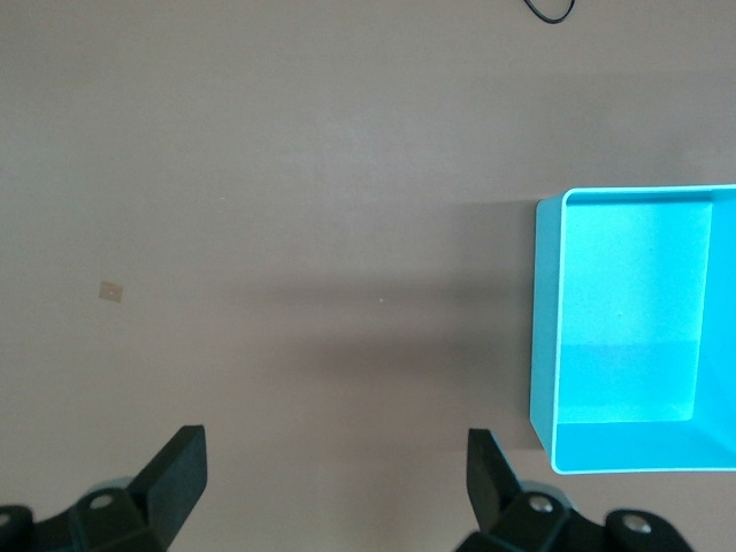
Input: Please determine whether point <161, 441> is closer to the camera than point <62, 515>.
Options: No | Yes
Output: No
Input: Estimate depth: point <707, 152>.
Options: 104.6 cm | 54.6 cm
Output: 54.6 cm
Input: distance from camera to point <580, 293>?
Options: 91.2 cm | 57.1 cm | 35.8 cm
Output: 57.1 cm
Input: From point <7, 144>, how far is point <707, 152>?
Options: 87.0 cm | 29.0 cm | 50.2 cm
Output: 87.0 cm
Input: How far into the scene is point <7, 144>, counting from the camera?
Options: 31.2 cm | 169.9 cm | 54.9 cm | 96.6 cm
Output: 54.9 cm
